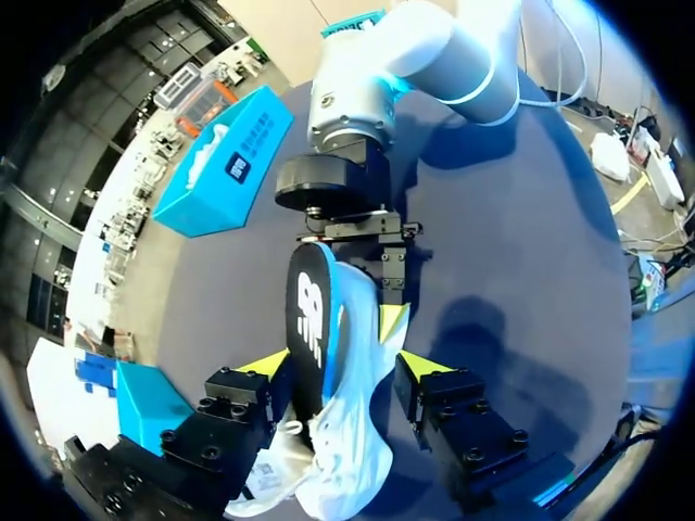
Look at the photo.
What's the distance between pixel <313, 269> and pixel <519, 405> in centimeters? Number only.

23.6

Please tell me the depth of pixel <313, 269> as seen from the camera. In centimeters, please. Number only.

13.8

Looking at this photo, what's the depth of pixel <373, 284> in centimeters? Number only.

19.9

